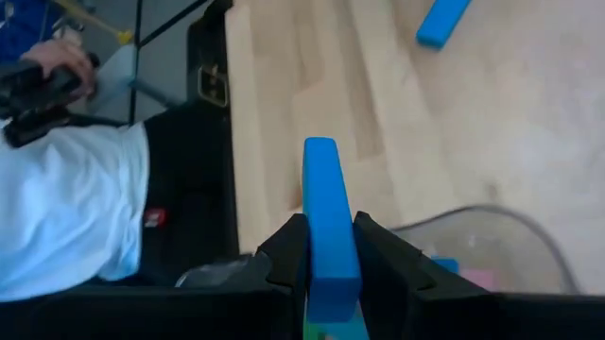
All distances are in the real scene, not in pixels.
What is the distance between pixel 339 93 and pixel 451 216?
164 millimetres

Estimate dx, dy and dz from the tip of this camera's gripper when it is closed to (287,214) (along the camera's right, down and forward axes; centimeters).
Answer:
(-2.8, 2.7, 22.0)

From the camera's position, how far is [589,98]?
8.49 inches

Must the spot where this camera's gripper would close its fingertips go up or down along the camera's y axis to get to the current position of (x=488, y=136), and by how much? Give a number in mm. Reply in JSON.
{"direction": "up", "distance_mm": 48}

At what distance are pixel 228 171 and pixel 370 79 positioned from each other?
0.666 ft

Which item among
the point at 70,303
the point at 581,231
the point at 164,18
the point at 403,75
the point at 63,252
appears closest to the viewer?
the point at 70,303

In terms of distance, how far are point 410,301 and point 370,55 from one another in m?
0.298

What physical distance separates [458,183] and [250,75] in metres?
0.284

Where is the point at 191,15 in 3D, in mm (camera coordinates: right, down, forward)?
(-766, -1068, 2059)

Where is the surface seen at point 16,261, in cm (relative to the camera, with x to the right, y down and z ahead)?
(-57.5, 17.7, 60.5)

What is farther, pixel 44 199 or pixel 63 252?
pixel 63 252

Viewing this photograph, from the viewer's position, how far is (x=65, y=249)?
0.649 metres

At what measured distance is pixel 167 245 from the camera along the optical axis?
660 mm

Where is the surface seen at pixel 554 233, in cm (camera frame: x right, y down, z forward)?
(17.6, 4.3, 21.2)

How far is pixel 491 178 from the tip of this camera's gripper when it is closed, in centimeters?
18.8

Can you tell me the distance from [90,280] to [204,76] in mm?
709

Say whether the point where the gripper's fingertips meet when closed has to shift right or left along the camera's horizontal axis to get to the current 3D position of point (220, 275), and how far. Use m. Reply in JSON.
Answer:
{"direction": "left", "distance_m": 0.077}

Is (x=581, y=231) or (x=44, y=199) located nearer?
(x=581, y=231)

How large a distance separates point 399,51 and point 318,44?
0.324 feet

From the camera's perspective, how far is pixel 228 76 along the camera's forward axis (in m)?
0.423

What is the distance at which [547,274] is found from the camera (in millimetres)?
210

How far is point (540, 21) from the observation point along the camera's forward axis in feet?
0.788

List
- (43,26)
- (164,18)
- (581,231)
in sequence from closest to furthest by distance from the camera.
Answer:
(581,231)
(164,18)
(43,26)

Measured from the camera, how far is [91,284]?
0.787m

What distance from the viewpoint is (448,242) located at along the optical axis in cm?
24.5

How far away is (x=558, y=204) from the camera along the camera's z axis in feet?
0.702

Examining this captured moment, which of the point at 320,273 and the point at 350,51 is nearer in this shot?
the point at 320,273
